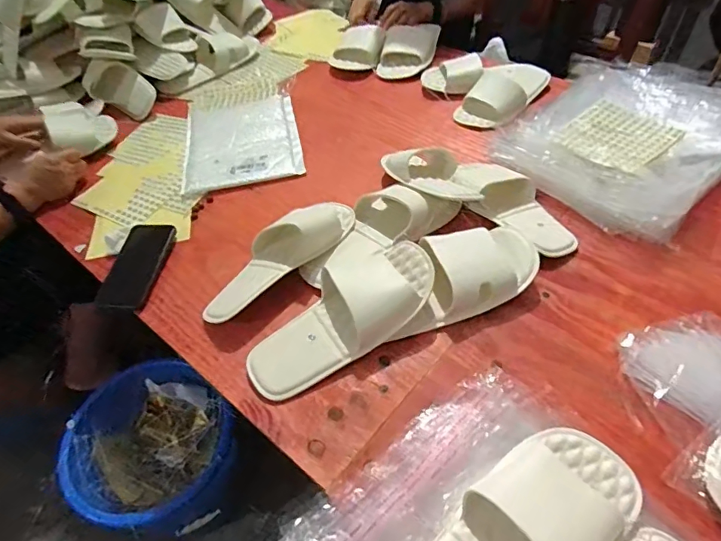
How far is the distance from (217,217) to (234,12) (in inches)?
27.30

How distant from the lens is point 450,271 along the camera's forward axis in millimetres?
610

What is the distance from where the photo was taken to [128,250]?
0.77 metres

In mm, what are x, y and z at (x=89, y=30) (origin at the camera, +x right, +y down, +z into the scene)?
(-581, -513, 1023)

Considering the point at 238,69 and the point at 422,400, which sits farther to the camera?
the point at 238,69

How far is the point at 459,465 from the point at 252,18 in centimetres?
120.3

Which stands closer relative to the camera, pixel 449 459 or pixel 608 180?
pixel 449 459

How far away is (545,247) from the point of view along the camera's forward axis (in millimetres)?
680

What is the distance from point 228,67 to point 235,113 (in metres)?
0.22

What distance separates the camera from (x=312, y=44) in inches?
45.96

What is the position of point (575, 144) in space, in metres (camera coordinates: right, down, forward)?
(0.363, -0.211, 0.820)

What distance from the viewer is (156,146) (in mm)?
932

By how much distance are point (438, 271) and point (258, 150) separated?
46.1cm

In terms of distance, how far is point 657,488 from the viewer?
0.48 meters

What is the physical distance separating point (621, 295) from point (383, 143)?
498 mm

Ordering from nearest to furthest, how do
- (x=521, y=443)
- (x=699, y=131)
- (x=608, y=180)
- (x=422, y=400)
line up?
(x=521, y=443) < (x=422, y=400) < (x=608, y=180) < (x=699, y=131)

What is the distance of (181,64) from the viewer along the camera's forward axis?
1103mm

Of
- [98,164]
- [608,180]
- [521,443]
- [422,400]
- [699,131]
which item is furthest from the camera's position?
[98,164]

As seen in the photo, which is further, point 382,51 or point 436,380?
point 382,51

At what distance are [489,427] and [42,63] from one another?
3.863 ft

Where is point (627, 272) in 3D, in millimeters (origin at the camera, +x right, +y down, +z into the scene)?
(369, 4, 668)

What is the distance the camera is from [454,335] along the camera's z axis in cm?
61.3

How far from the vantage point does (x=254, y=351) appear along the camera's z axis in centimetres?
61.4
